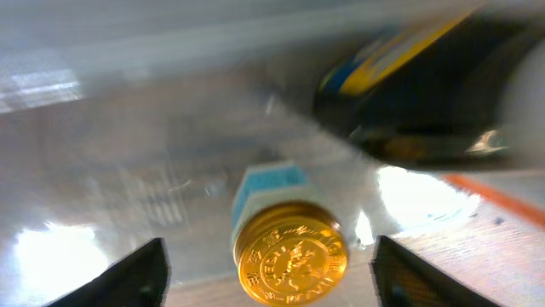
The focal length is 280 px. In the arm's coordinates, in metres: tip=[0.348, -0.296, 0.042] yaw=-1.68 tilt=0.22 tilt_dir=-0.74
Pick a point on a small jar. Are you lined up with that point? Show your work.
Small jar: at (288, 247)
Spot straight below the gripper: (270, 252)
Offset right in the image ≈ 0.006 m
Offset up in the image ≈ 0.004 m
Image right, in the arm's axes = (cos(yaw), sin(yaw)) = (cos(-1.68), sin(-1.68)) = (-0.109, -0.994)
Image up, in the arm's axes = (-sin(yaw), cos(yaw)) = (0.994, -0.109)
Move = offset right × image right + offset up × image up = 0.006 × (-0.109, -0.994) + 0.004 × (0.994, -0.109) = (0.003, -0.006) m
New position = tip + move = (0.348, -0.296) + (0.003, -0.006) = (0.351, -0.302) m
Distance to move = √(0.003² + (-0.006)²) = 0.007 m
Lined up (within 0.02 m)? 0.007 < 0.02, so yes
